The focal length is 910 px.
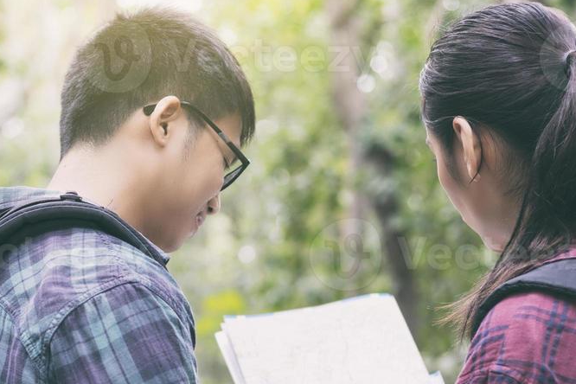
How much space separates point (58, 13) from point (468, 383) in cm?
1733

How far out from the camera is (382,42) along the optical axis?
8892 mm

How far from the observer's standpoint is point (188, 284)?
14719 millimetres

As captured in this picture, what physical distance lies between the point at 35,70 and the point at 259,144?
9525 millimetres

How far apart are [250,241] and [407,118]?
11.7 feet

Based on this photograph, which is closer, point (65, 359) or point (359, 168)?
point (65, 359)

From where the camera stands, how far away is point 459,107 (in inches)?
58.1

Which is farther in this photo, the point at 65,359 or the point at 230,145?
the point at 230,145

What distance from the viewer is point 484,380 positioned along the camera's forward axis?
1274 millimetres

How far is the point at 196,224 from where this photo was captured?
1.76m

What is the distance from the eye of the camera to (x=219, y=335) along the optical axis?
1.74 m

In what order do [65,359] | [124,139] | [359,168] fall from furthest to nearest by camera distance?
[359,168] → [124,139] → [65,359]

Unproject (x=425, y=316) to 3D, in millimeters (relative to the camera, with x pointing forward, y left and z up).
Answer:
(8380, -1238, -1131)

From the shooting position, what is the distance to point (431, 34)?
21.3ft

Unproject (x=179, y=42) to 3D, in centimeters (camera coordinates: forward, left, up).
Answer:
(178, 21, 29)

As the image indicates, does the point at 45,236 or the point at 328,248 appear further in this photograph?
the point at 328,248

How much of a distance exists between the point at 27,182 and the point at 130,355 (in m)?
17.6

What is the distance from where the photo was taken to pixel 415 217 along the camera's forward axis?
25.6 feet

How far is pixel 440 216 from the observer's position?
25.0 feet

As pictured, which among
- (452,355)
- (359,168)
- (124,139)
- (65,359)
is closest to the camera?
(65,359)

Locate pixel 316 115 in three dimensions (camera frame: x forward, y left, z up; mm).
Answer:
(9821, -280, 794)

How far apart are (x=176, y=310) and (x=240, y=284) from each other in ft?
28.7

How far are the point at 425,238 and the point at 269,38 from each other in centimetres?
444
